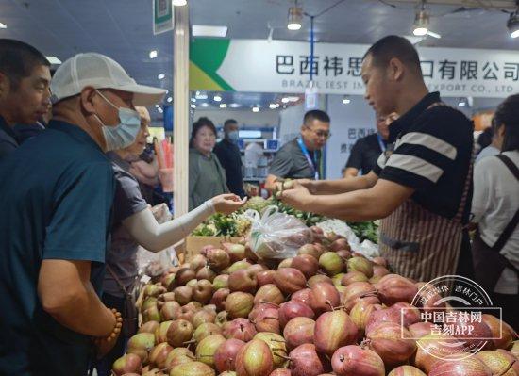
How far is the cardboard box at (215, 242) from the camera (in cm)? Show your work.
Opposite edges: (185, 242), (242, 242)
Actual size ≈ 37.9 cm
Size in pixels = 242 − 185 = 57 px
Focal length ≈ 440 px
Depth = focal length × actual size / size in pixels = 440 × 37.9 / 57 = 292.6 cm
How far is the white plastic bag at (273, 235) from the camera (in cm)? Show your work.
Opposite edges: (249, 233), (311, 233)
Actual size ≈ 31.0 cm
Size in pixels = 311 − 249 = 62 px
Depth = focal length × actual size / size in pixels = 440 × 31.0 / 62 = 220.0 cm
